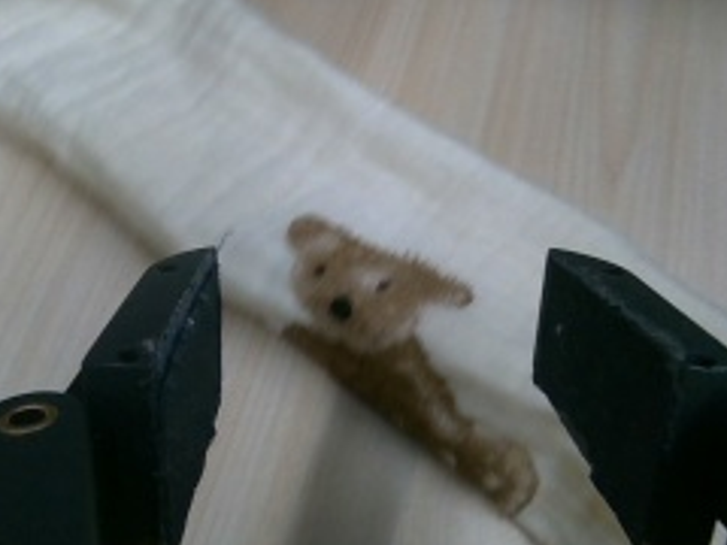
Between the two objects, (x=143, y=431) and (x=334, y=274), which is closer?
(x=143, y=431)

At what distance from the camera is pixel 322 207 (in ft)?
0.574

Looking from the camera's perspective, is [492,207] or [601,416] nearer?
[601,416]

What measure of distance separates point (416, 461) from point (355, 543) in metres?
0.022

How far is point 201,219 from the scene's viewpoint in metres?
0.168

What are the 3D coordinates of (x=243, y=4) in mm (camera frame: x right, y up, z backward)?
(-37, 82, -198)

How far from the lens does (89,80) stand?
0.181 meters

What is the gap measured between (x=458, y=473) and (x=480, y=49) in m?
0.136

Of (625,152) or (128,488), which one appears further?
(625,152)

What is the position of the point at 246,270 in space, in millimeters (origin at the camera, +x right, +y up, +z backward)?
(-29, 0, -161)

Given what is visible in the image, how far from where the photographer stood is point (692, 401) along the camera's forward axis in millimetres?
72

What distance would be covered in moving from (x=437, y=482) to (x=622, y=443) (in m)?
0.071

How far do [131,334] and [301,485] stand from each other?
7.9cm

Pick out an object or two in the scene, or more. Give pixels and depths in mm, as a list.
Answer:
- small brown bear (371, 295): 161 mm

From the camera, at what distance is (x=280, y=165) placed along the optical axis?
0.592ft

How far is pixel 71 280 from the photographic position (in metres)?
0.158

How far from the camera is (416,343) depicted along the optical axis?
6.15 inches

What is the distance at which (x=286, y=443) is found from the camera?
146 mm
